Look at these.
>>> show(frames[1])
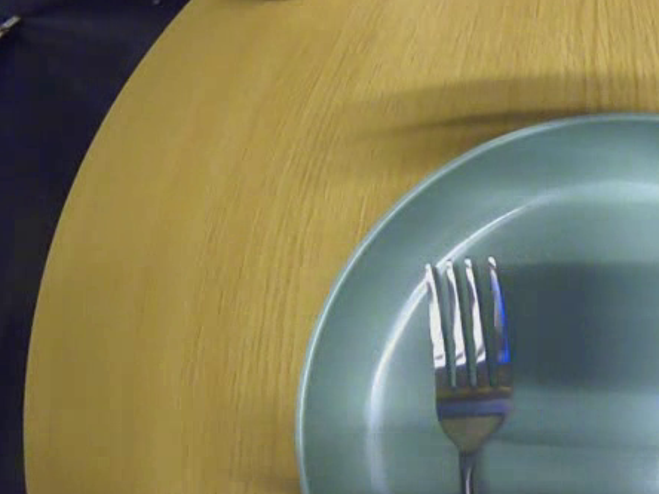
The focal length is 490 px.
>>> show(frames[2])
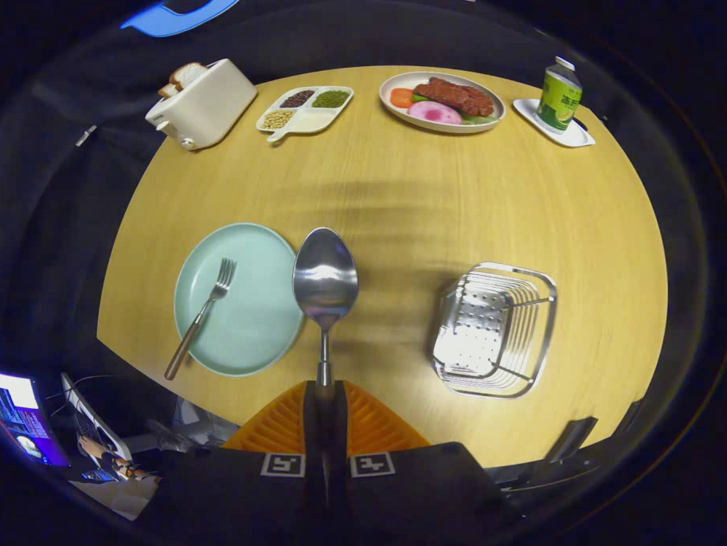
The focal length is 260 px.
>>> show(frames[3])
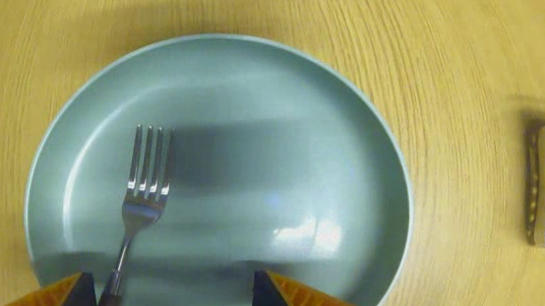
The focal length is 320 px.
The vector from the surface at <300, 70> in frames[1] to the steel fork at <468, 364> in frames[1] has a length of 9 inches.
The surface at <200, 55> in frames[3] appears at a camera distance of 6 inches.
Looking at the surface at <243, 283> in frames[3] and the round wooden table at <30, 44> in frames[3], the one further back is the round wooden table at <30, 44> in frames[3].
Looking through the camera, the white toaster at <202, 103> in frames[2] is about 12 inches away.
